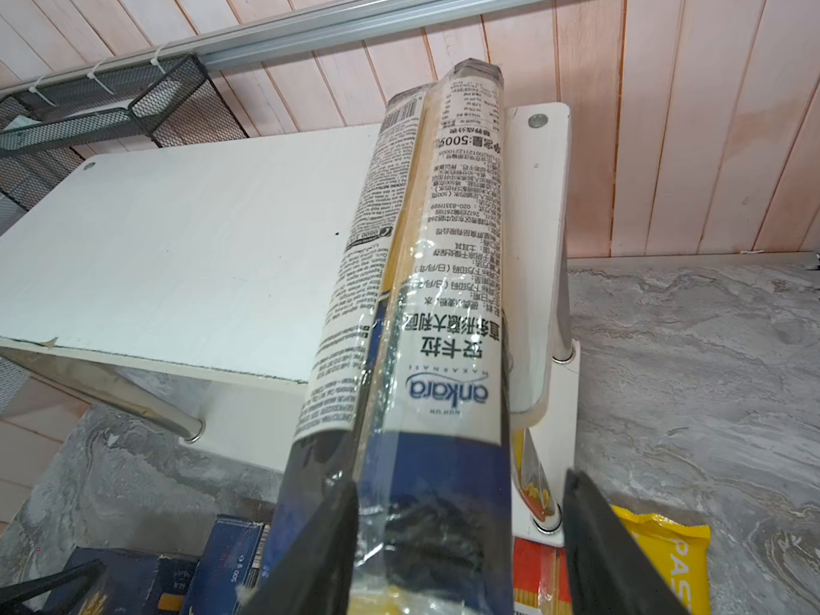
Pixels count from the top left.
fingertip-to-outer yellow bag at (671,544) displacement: 20.6 centimetres right; 29.4 centimetres down; 16.1 centimetres forward
